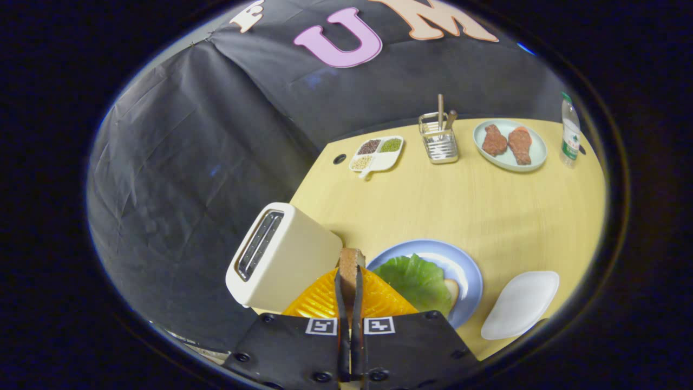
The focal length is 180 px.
**In this picture, how far from the camera is the metal utensil holder at <438, 142>? No need to be exact.**
332 mm

**Quick sanity check: the blue plate at <464, 268> more than 500 mm out from the camera?**
nope

**What's the distance to the leafy greens at <417, 280> from the camera position? No need to be exact.**
223 mm

**Estimate depth: the spot at <468, 166>. No need to be exact.**
331 mm

**Any idea how far the metal utensil holder at <438, 142> is from the leafy greens at <417, 280>? No need to be exact.**
315 mm

